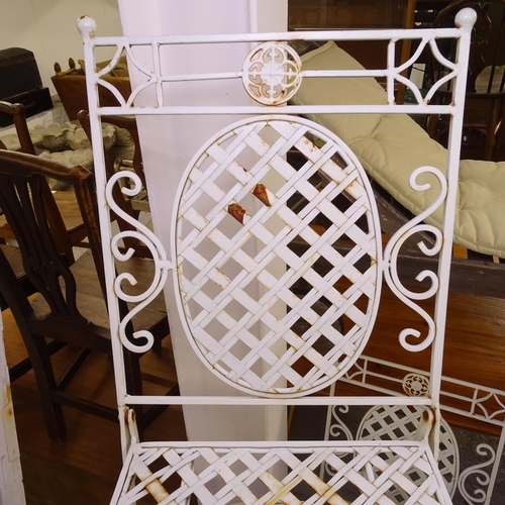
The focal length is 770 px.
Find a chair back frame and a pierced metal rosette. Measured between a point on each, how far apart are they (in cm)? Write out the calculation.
Chair back frame: pixel (284, 116), depth: about 84.9 cm
Pierced metal rosette: pixel (272, 73), depth: about 82.5 cm
Offset in the image plane: about 4.5 cm
Depth offset = 84.9 - 82.5 = 2.4 cm
Straight-line distance = sqrt(offset in the image plane^2 + depth offset^2) = sqrt(4.5^2 + 2.4^2) = 5.1 cm
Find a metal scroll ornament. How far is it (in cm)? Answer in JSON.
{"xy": [424, 249], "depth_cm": 85.1}
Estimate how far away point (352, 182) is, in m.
0.861
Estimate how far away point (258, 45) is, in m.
0.821
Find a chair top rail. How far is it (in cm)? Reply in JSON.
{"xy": [272, 67], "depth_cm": 82.4}
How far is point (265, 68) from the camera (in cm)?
82.6
